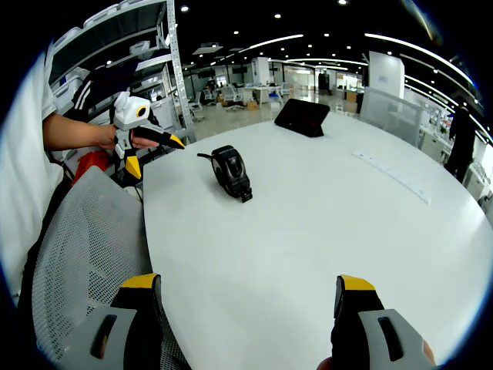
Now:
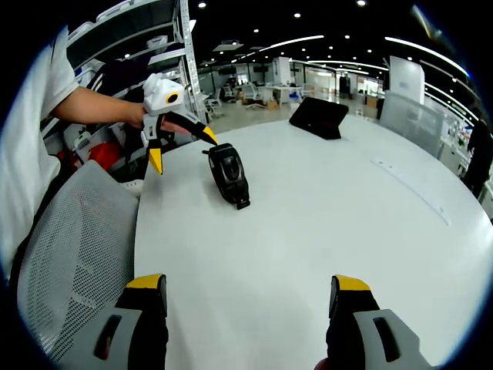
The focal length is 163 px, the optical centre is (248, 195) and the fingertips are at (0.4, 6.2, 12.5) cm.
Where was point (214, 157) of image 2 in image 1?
[219, 158]
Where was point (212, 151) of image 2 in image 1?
[217, 153]
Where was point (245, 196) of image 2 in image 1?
[248, 191]
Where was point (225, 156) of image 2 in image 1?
[229, 157]
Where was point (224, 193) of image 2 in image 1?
[229, 189]
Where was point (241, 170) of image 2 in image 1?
[243, 169]
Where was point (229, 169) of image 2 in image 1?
[235, 167]
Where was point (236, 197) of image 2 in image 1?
[240, 192]
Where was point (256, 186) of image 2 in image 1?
[255, 183]
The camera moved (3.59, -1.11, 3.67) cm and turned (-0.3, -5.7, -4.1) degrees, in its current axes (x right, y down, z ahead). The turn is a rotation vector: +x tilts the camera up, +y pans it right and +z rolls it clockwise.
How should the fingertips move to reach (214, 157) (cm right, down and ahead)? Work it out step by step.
Match in image 1: (219, 158)
Lens distortion: small
Without the rotation = (219, 158) rotated by (0.3, 5.7, 4.1) degrees = (238, 156)
Shift in x = 238 - 214 = 24 px
Pixels from centre = 238 - 248 = -10 px
Depth = (focal length * move right - pixels from centre * move ahead) / shift = (163 * 3.59 - (-10) * 3.67) / 24 = (585.17 - (-36.7)) / 24 = 621.87 / 24 = 25.9 cm
Right of the camera ≈ -5.6 cm
Down from the camera ≈ -6.3 cm
From the fingertips = (right, down, depth) - fingertips = (-5.6, -6.3, 25.9) - (0.4, 6.2, 12.5) = (-6.0, -12.5, 13.4) cm
If I closed now, would that point be between the fingertips? no
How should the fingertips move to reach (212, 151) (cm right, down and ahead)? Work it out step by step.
Match in image 1: (217, 153)
Lens distortion: small
Without the rotation = (217, 153) rotated by (0.3, 5.7, 4.1) degrees = (237, 151)
Shift in x = 237 - 212 = 25 px
Pixels from centre = 237 - 248 = -11 px
Depth = (focal length * move right - pixels from centre * move ahead) / shift = (163 * 3.59 - (-11) * 3.67) / 25 = (585.17 - (-40.37)) / 25 = 625.54 / 25 = 25.0 cm
Right of the camera ≈ -5.7 cm
Down from the camera ≈ -7.1 cm
From the fingertips = (right, down, depth) - fingertips = (-5.7, -7.1, 25.0) - (0.4, 6.2, 12.5) = (-6.1, -13.3, 12.5) cm
If I closed now, would that point be between the fingertips? no
